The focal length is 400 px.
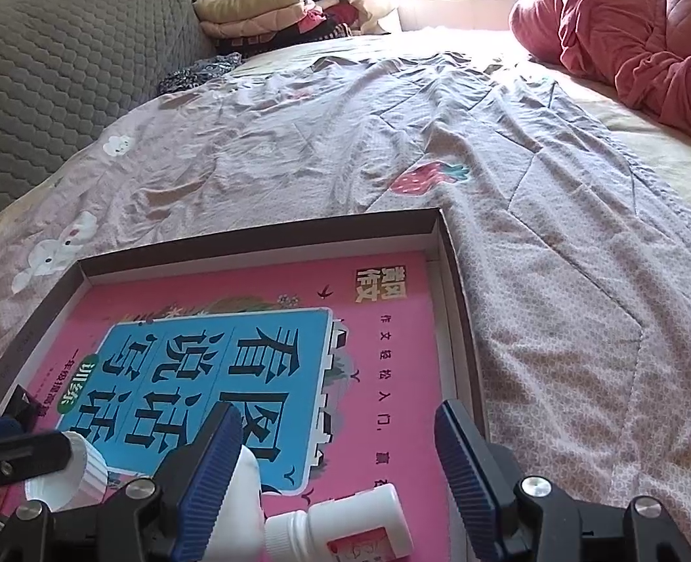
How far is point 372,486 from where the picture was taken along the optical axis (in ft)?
0.48

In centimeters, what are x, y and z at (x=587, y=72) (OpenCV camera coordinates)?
(47.8, -42.1, 61.6)

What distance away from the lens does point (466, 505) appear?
80 millimetres

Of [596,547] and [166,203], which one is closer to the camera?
[596,547]

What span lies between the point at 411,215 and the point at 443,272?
46 mm

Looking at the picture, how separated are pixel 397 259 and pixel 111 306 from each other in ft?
0.73

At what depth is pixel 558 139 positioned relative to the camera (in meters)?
0.40

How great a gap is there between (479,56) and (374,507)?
91.0 centimetres

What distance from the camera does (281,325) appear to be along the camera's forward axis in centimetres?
23.0

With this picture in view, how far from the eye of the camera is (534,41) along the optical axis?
75.5cm

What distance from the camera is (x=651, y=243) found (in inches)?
9.39

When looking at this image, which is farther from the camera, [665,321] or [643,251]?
[643,251]

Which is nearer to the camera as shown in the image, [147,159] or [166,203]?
[166,203]

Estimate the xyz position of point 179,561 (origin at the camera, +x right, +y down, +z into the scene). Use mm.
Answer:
(-32, 53, 58)

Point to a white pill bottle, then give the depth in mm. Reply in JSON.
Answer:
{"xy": [346, 532], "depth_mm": 108}

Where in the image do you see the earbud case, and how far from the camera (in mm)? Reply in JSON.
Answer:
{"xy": [234, 522], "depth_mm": 121}

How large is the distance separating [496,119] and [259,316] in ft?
1.32

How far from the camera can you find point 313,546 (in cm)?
10.8

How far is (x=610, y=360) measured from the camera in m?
0.17
